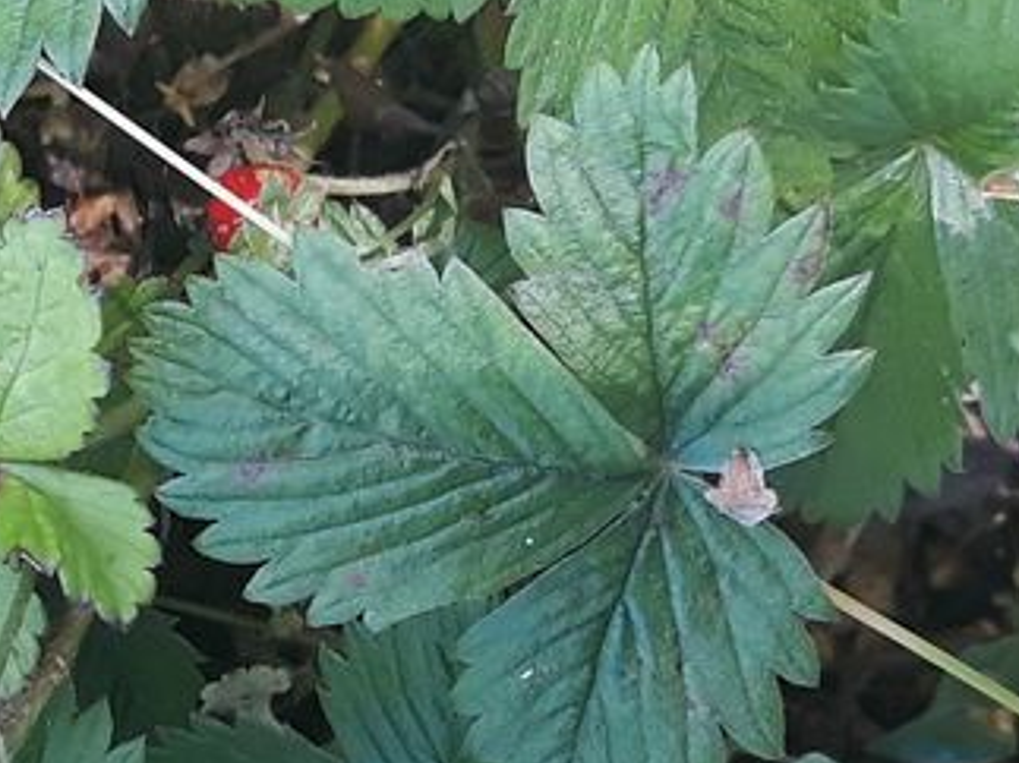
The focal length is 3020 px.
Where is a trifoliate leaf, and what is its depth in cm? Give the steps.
Pixel: (537, 452)
Opposite edges: (216, 282), (815, 591)
Span in pixels = √((815 − 216)² + (591 − 282)²) = 674 px
Real span ≈ 3.3 cm
Depth = focal length × real span / span in pixels = 3020 × 3.3 / 674 = 14.8 cm
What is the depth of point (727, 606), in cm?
14.8
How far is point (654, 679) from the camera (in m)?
0.15
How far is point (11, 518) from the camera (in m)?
0.14
